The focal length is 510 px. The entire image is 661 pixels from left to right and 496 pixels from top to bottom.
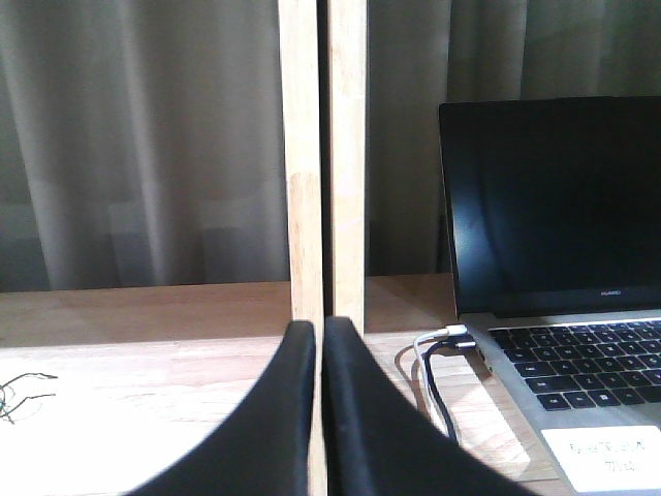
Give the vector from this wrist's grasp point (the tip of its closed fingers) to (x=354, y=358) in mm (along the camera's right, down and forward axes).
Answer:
(6, -6, -25)

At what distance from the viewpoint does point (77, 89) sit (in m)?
0.592

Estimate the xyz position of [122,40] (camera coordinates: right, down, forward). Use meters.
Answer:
(-0.223, -0.211, 0.580)

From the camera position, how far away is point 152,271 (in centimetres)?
66.3

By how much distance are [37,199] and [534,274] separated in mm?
566

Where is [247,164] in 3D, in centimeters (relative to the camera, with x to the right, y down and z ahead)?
(-9.1, -7.8, 63.7)

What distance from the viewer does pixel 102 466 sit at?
34.5 cm

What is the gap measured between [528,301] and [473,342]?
0.088 metres

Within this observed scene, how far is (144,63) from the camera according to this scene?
1.940ft

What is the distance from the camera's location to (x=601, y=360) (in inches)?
16.57

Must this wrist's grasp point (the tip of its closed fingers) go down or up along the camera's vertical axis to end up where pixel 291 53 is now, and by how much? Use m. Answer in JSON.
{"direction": "up", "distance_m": 0.114}

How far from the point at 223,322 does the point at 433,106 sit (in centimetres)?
35.2

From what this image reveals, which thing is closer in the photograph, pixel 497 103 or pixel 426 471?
pixel 426 471

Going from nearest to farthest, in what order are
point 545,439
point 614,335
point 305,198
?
1. point 305,198
2. point 545,439
3. point 614,335

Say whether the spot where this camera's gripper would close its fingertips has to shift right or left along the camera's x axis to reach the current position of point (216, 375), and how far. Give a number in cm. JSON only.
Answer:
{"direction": "left", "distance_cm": 8.9}

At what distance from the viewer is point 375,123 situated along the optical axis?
624 mm

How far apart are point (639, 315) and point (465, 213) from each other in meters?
0.186

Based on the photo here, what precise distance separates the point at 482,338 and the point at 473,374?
4.0 cm

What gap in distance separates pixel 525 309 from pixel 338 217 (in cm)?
30.2

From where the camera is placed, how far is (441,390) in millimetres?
411

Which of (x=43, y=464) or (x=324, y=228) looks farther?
(x=43, y=464)

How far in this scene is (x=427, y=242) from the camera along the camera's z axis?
0.661 metres

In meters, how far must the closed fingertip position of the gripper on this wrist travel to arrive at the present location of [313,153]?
0.156

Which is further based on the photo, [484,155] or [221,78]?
[221,78]

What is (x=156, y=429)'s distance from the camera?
377 millimetres

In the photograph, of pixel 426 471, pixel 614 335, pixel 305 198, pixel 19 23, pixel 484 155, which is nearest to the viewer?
pixel 426 471

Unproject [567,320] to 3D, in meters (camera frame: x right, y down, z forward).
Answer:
(0.229, 0.087, 0.479)
